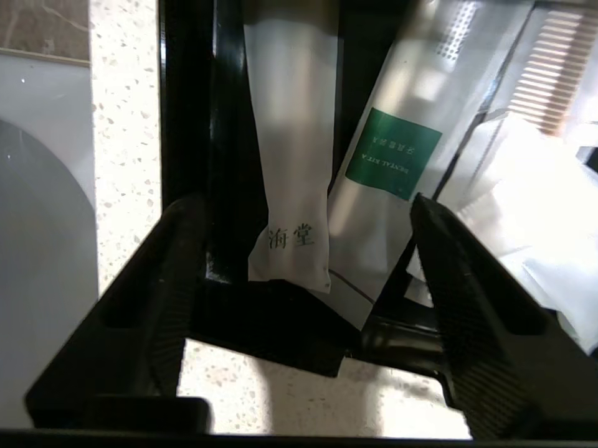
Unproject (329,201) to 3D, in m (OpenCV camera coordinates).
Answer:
(0.012, -0.010, 0.171)

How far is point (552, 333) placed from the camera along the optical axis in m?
0.082

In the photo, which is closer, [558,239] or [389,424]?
[558,239]

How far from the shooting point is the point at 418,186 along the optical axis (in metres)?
0.156

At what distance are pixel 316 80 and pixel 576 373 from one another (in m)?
0.121

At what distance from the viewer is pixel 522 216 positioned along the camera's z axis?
0.463ft

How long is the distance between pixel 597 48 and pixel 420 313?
11.6 cm

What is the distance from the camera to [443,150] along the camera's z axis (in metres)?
0.151

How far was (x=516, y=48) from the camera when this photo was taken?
13.8 centimetres

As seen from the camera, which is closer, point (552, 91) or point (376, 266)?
point (552, 91)

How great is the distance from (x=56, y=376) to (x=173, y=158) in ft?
0.339

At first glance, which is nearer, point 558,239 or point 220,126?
point 558,239

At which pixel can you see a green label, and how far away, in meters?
(395,155), 0.156 meters

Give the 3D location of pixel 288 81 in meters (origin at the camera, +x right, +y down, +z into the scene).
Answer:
(-0.004, -0.054, 0.152)

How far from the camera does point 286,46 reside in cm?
14.9

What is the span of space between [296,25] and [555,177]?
0.104 metres

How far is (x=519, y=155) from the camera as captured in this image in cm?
14.3

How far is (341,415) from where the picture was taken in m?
0.234
